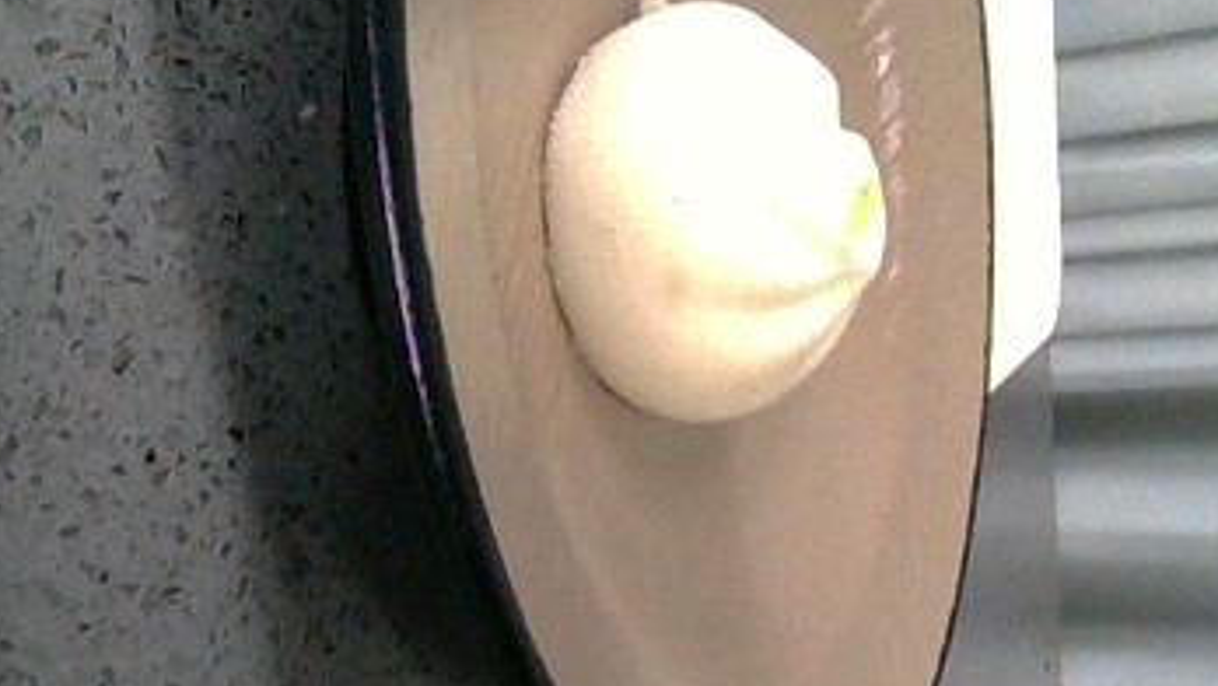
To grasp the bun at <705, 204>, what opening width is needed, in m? 0.048m, roughly.
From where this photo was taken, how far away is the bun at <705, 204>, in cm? 17.4cm from the camera.
